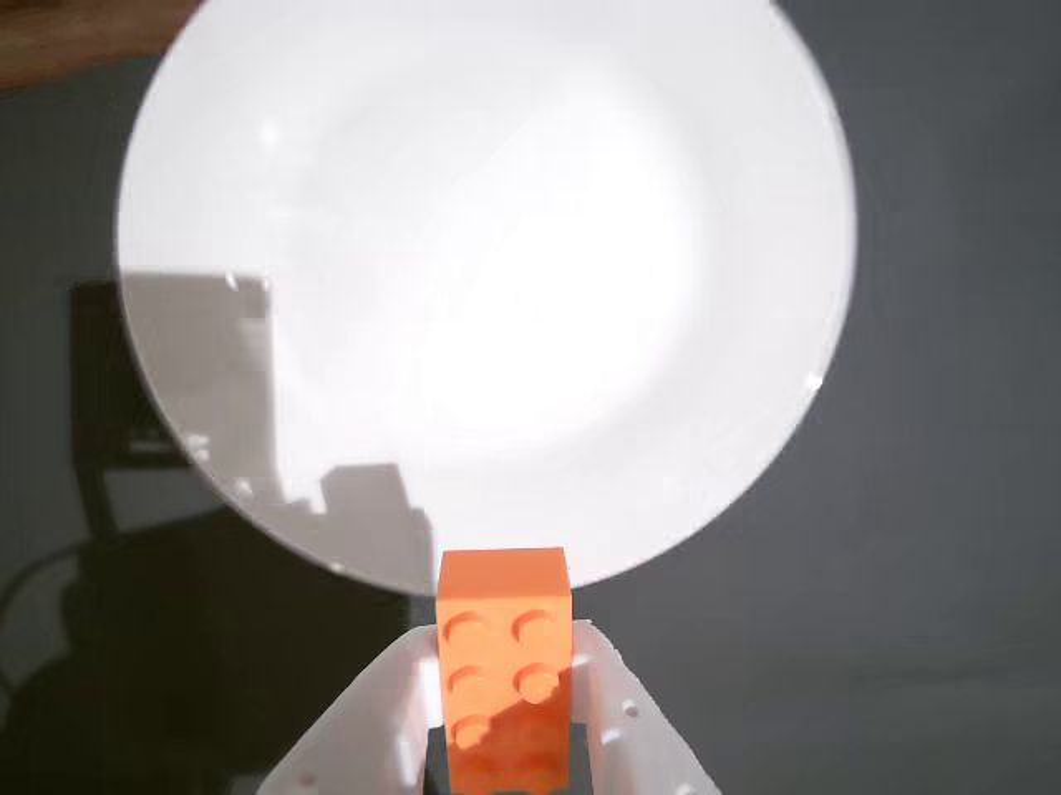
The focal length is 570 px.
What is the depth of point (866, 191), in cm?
15.6
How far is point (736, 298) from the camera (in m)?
0.147
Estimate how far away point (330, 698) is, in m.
0.156
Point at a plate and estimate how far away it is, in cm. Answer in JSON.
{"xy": [498, 249], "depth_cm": 15.4}
